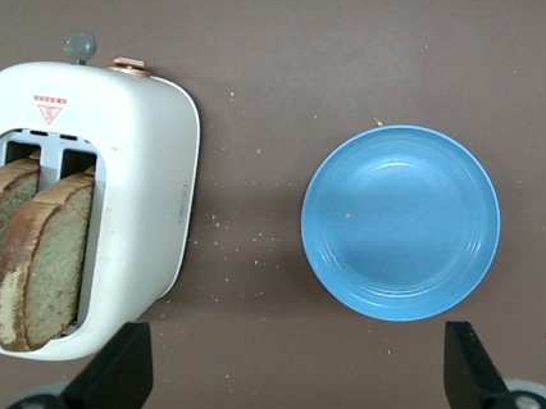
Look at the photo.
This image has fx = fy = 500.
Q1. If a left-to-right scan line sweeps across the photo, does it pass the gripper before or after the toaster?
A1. After

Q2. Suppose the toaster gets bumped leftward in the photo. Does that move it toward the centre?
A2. No

